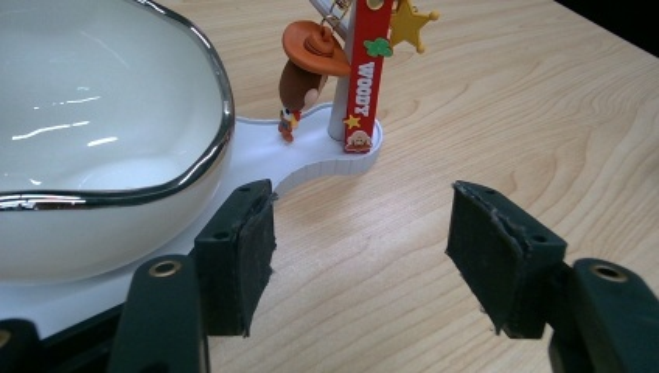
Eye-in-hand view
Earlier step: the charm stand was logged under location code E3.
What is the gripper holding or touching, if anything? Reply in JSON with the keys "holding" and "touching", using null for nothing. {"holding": null, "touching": null}
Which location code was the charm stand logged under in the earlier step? The charm stand was logged under location code E3.
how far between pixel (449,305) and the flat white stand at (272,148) 5.6 inches
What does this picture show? It shows a wrist-camera view of a gripper above a light wood-grain surface, with a glossy white bowl on the left and a small hatted figure and red tag hanging at a white stand.
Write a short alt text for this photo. Dark gripper jaws are open over a wood-grain table beside a silver-rimmed white bowl and a cowboy-themed charm on a white stand.
